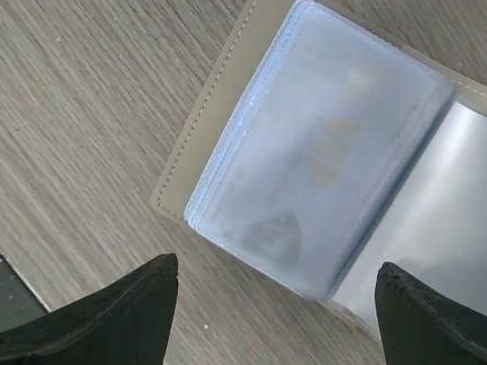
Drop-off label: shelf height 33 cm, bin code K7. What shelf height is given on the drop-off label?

33 cm

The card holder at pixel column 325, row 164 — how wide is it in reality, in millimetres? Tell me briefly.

66 mm or so.

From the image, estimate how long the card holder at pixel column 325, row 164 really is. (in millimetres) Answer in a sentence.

I'd guess 94 mm.

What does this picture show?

An opened, stitched grey-brown holder with pale, plastic-like panels lies on a wood-grain surface, with two black gripper fingers at the bottom of the view.

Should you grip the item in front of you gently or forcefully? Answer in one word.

Gently

